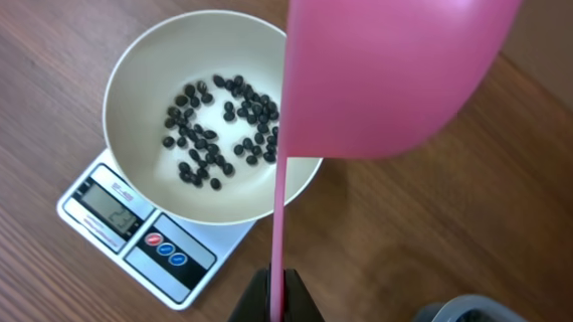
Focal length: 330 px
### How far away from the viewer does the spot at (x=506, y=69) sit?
421 millimetres.

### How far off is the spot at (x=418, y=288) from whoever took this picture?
348 millimetres.

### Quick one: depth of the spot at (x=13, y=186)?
297 millimetres.

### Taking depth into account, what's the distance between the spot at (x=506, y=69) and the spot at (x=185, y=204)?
424 millimetres.

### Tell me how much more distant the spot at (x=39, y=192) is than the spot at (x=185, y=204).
41 millimetres.

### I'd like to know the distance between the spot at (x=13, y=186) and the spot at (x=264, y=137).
242 millimetres.

